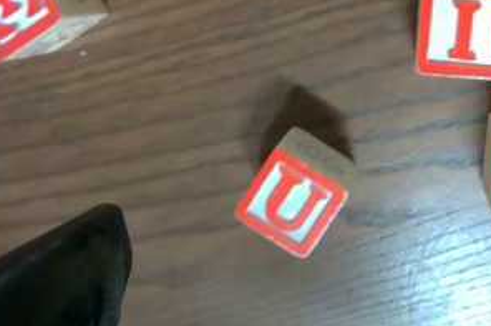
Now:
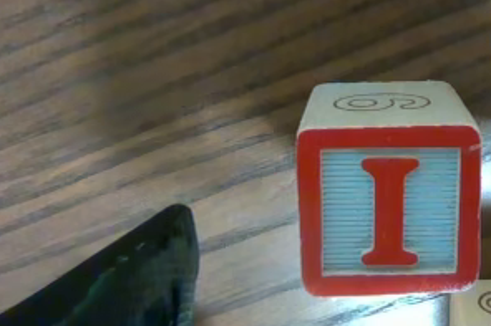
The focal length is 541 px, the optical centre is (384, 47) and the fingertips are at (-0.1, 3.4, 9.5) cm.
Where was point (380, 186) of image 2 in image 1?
[461, 15]
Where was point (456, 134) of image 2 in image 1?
out of view
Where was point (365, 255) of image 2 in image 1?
[450, 51]
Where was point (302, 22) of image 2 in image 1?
out of view
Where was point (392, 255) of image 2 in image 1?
[463, 53]
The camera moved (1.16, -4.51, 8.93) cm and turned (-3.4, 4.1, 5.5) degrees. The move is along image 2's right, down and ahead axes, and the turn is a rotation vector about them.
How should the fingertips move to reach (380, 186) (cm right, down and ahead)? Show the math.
In image 1: (461, 15)
Lens distortion: small
With the camera's turn undone = (461, 15) rotated by (3.4, -4.1, -5.5) degrees = (417, -22)
Shift in y = -22 − 186 = -208 px
Pixels from centre = -22 − 47 = -69 px
Depth = (focal length × move down − pixels from centre × move ahead) / shift = (541 × (-4.51) − (-69) × 8.93) / (-208) = (-2439.91 − (-616.17)) / (-208) = -1823.74 / (-208) = 8.8 cm
Right of the camera = (x − centre x) × depth / focal length = (380 − 384) × 8.8 / 541 = -0.1 cm
Down from the camera = (y − centre y) × depth / focal length = (186 − 47) × 8.8 / 541 = 2.3 cm
Offset = (right, down, depth) − fingertips = (-0.1, 2.3, 8.8) − (-0.1, 3.4, 9.5) = (0.0, -1.1, -0.7) cm
Would closing now pinch that exact spot? maybe
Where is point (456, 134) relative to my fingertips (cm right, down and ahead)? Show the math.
In image 1: out of view, so can't triangulate
Depth by eye ≈ 8.6 cm
Right of the camera = (x − centre x) × depth / focal length = (456 − 384) × 8.6 / 541 = 1.1 cm
Down from the camera = (y − centre y) × depth / focal length = (134 − 47) × 8.6 / 541 = 1.4 cm
Offset = (right, down, depth) − fingertips = (1.1, 1.4, 8.6) − (-0.1, 3.4, 9.5) = (1.2, -2.0, -0.9) cm
Would closing now pinch that exact spot? no
